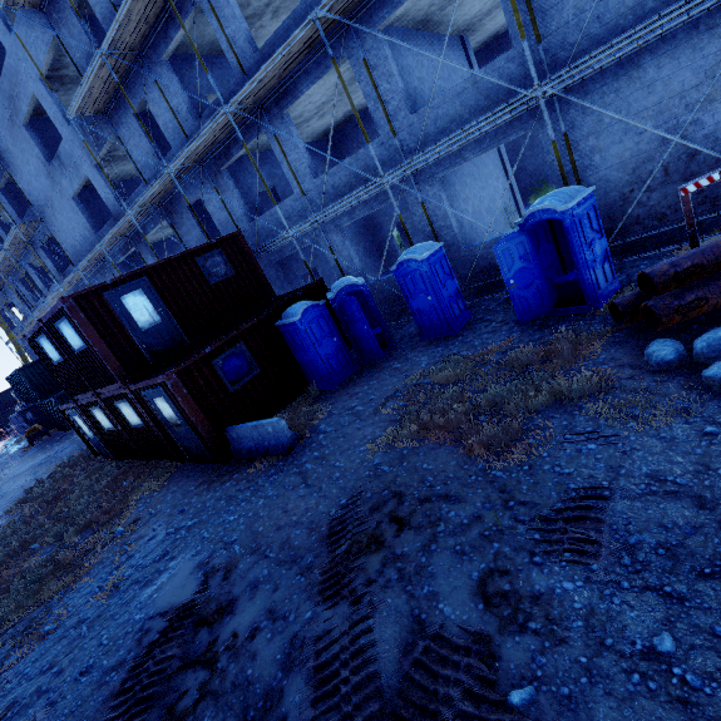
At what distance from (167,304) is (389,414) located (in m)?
7.74

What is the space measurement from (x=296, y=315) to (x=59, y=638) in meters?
7.70

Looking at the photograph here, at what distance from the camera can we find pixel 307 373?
38.1 ft

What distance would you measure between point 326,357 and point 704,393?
26.4 ft

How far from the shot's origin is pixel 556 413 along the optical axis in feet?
19.2

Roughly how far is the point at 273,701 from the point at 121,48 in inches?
743

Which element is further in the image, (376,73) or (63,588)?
(376,73)

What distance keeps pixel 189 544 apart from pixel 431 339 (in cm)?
745

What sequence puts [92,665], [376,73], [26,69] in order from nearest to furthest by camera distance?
[92,665] → [376,73] → [26,69]

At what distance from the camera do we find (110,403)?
12048 mm

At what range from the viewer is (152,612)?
19.9 ft

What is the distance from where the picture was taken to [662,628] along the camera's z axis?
10.1 ft

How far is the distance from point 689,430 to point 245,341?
367 inches

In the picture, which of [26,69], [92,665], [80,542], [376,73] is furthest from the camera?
[26,69]

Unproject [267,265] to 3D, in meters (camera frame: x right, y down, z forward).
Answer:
(-3.94, -4.06, 17.09)

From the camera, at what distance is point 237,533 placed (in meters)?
6.90

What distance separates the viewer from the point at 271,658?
4.54 m

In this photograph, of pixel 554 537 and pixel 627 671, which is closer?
pixel 627 671

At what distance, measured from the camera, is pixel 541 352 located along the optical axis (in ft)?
24.3

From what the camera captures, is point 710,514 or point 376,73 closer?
point 710,514

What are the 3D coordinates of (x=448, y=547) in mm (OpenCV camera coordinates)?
(1016, 2158, 4633)

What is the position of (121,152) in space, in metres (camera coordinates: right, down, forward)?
(-12.65, -11.01, 21.29)

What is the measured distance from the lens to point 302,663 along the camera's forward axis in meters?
4.25
